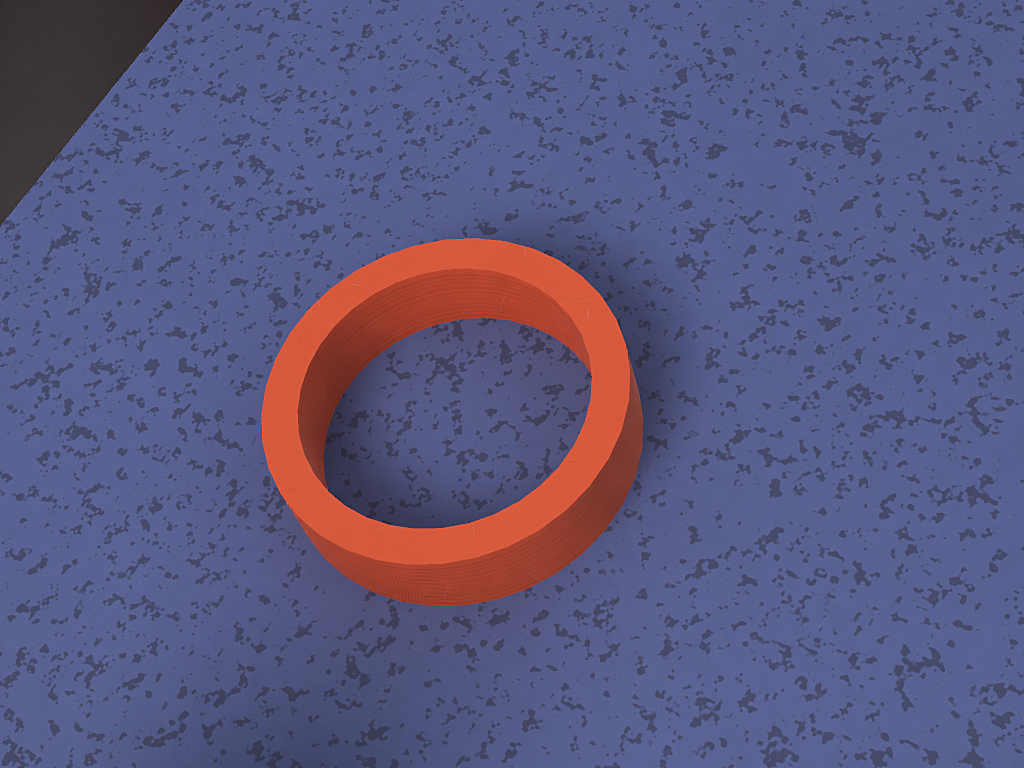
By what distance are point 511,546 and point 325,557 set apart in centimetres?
5.8

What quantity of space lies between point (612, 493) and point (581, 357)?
0.153ft

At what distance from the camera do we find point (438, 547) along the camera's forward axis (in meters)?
0.46

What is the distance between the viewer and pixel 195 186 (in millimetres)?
570

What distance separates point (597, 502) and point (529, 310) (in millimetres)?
65

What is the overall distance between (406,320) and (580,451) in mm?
76

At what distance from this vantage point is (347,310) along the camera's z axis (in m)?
0.51

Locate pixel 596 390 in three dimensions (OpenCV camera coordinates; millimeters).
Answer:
(21, 2, 478)

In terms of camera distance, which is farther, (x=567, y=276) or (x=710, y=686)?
(x=567, y=276)

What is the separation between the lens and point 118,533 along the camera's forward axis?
51.3 centimetres

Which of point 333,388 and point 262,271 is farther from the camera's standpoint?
point 262,271

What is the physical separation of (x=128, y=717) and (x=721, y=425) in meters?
0.17

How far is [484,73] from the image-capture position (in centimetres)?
57.1

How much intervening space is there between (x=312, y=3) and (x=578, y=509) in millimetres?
213

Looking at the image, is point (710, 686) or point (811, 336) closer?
point (710, 686)

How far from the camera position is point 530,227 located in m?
0.54

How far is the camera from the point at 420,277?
0.51 m

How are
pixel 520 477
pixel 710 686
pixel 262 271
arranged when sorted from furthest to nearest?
pixel 262 271 > pixel 520 477 > pixel 710 686

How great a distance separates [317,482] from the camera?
0.48m

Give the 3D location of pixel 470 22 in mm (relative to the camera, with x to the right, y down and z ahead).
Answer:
(-13, -109, 582)

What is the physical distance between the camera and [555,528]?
0.47 m

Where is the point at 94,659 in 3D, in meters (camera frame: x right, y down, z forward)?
(-0.107, 0.071, 0.495)

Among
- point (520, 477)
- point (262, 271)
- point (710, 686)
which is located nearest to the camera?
point (710, 686)
